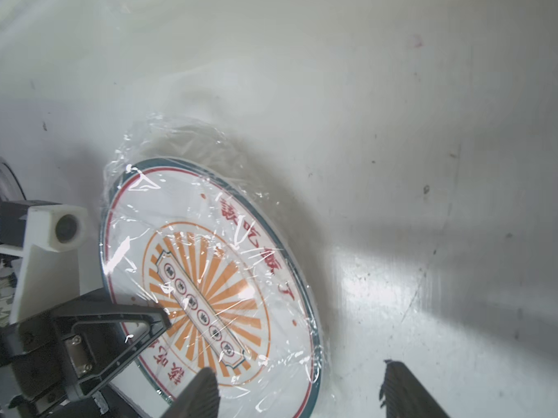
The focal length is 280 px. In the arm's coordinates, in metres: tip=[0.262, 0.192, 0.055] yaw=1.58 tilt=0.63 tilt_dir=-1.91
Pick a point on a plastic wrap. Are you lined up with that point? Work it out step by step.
Plastic wrap: at (144, 138)
Spot straight below the gripper: (337, 306)
Error right in the image ≈ -0.140 m
Error up in the image ≈ 0.073 m
Image right, in the arm's axes = (cos(yaw), sin(yaw)) = (cos(1.58), sin(1.58)) = (-0.009, 1.000)
Image up, in the arm's axes = (-sin(yaw), cos(yaw)) = (-1.000, -0.009)
Move = error right × image right + error up × image up = -0.140 × (-0.009, 1.000) + 0.073 × (-1.000, -0.009) = (-0.072, -0.141) m
Target = tip + move = (0.262, 0.192) + (-0.072, -0.141) = (0.190, 0.051) m
Length of the move = √((-0.072)² + (-0.141)²) = 0.158 m
Lined up (within 0.02 m)? 0.158 ≥ 0.02, so no
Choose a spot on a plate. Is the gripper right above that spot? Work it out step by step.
Plate: at (256, 308)
Spot straight below the gripper: (337, 306)
Error right in the image ≈ -0.043 m
Error up in the image ≈ -0.013 m
Image right, in the arm's axes = (cos(yaw), sin(yaw)) = (cos(1.58), sin(1.58)) = (-0.009, 1.000)
Image up, in the arm's axes = (-sin(yaw), cos(yaw)) = (-1.000, -0.009)
Move = error right × image right + error up × image up = -0.043 × (-0.009, 1.000) + (-0.013) × (-1.000, -0.009) = (0.013, -0.043) m
Target = tip + move = (0.262, 0.192) + (0.013, -0.043) = (0.275, 0.149) m
Length of the move = √(0.013² + (-0.043)²) = 0.045 m
Lined up (within 0.02 m)? 0.045 ≥ 0.02, so no
